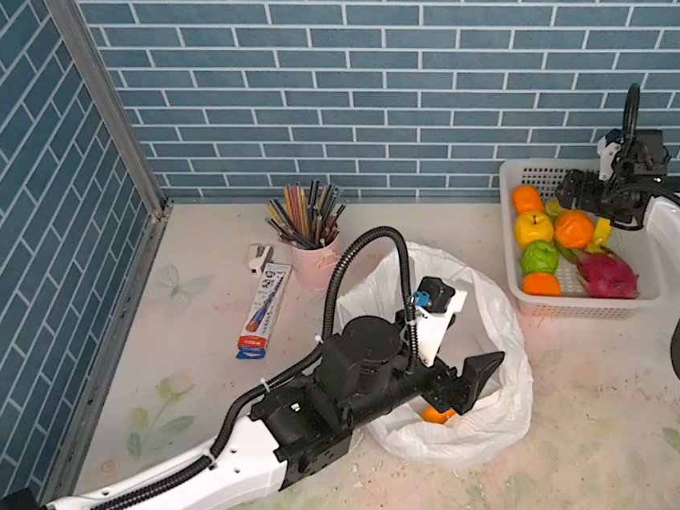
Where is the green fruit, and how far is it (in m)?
(540, 256), 1.061 m
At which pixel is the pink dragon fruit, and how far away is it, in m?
(603, 276), 1.022 m
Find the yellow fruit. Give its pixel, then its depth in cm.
(534, 226), 110.3 cm
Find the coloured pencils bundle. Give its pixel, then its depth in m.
(296, 213), 1.030 m
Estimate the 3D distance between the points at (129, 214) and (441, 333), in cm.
83.7
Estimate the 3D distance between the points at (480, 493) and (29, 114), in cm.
86.5
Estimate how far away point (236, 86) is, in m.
1.059
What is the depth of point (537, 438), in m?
0.913
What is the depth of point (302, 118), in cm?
111.6
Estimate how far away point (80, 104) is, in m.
1.003
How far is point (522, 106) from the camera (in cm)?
109.6
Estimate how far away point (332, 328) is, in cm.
54.8
